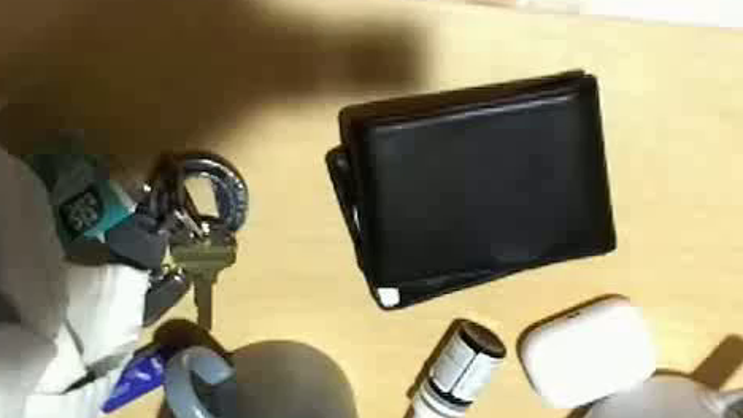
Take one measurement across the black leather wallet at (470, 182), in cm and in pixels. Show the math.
Physical size ≈ 8.6 cm
Edge pixels: (456, 91), (485, 281)
Apparent size = √((485 - 456)² + (281 - 91)²) = 192 px
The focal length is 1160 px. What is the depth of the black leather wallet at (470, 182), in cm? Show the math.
Distance = focal length · physical size / apparent size = 1160 · 8.6 / 192 = 52.0 cm
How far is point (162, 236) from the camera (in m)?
0.530
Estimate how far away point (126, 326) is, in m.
0.538
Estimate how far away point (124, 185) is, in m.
0.531
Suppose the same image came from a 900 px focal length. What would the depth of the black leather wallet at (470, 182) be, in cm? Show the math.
Distance = focal length · physical size / apparent size = 900 · 8.6 / 192 = 40.3 cm
